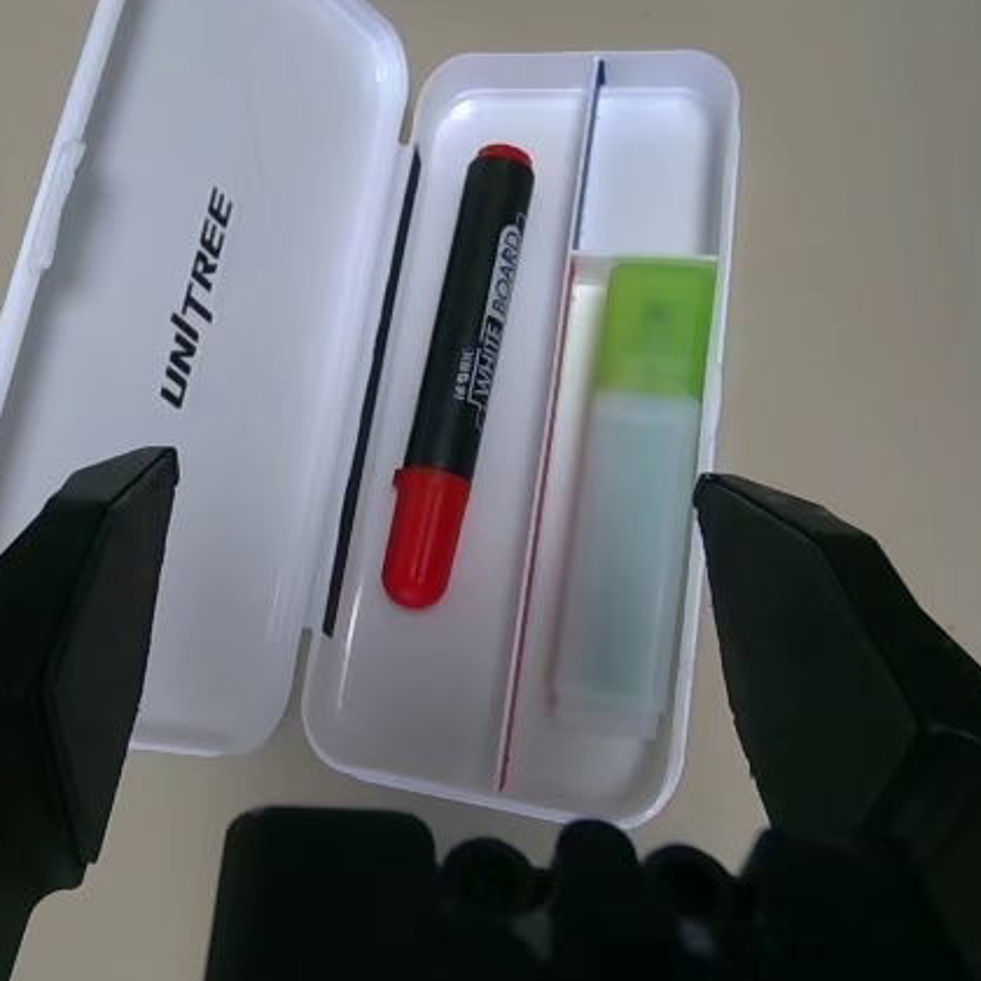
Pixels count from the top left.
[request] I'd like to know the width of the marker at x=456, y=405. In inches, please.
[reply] 0.7 inches
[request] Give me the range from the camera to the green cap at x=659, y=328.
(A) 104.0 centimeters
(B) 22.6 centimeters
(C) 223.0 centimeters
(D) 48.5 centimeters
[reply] B
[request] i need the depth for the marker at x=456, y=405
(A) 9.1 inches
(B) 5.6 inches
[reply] A
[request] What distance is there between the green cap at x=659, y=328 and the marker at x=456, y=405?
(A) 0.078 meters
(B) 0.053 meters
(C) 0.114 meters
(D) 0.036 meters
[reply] B
